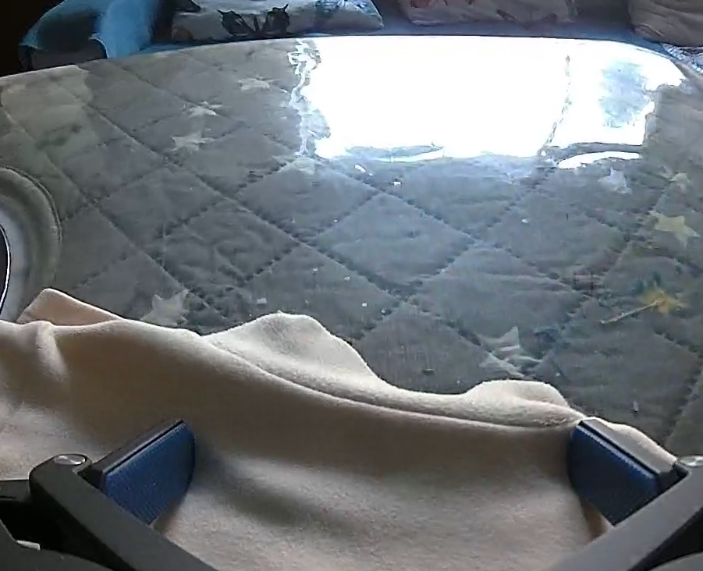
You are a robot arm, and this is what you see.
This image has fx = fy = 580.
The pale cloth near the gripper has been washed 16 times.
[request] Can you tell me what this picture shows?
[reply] An open gripper with two blue-padded fingers is over a pale peach cloth on a shiny, clear-covered surface with a quilted diamond and star pattern, with bright light reflecting off it and cushions behind.
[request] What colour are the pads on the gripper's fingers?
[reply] Dark blue
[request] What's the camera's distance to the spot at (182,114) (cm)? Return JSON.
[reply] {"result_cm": 35.4}
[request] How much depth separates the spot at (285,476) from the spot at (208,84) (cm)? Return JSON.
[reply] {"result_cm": 26.0}
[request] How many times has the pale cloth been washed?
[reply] The pale cloth has been washed 16 times.
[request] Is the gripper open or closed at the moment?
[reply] Open
